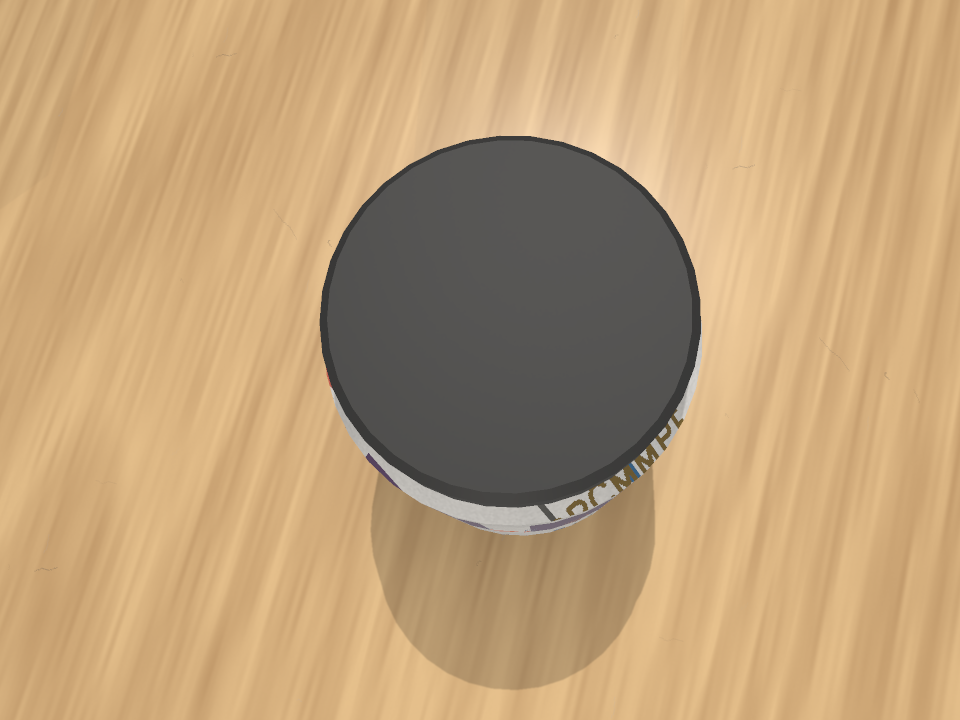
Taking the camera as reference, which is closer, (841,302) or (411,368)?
(411,368)

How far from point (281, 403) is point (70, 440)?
7.1 cm

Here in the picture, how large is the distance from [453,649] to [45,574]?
0.133 m

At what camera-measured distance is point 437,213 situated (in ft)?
0.607

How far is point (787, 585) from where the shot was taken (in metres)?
0.277

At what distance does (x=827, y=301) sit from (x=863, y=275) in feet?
0.049

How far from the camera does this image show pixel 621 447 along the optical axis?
6.80 inches

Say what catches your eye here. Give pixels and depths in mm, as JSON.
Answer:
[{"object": "jar", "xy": [512, 332], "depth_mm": 179}]

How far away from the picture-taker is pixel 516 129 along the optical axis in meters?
0.314

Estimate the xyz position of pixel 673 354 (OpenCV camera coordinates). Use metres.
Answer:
(0.037, -0.001, 0.176)

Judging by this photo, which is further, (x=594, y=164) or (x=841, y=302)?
(x=841, y=302)

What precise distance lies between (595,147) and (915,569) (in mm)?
168

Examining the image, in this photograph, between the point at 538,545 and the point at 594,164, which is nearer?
the point at 594,164

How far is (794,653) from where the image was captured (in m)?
0.273

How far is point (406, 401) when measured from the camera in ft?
0.582

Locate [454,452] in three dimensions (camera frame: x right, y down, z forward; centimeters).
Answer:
(-0.5, 1.8, 17.5)

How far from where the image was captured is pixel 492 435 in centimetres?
17.5

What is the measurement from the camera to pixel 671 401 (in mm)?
174
